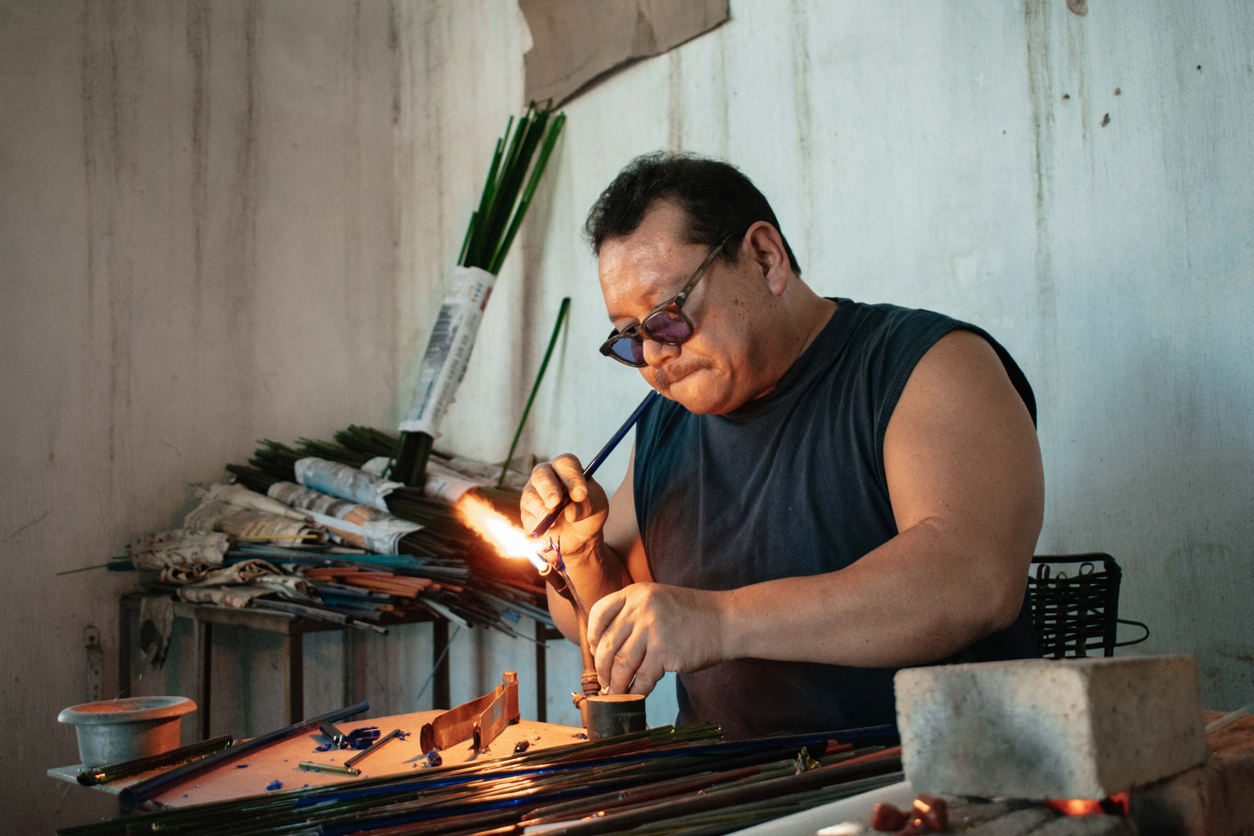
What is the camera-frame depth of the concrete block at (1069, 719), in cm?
80.4
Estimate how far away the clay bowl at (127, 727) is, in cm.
173.4
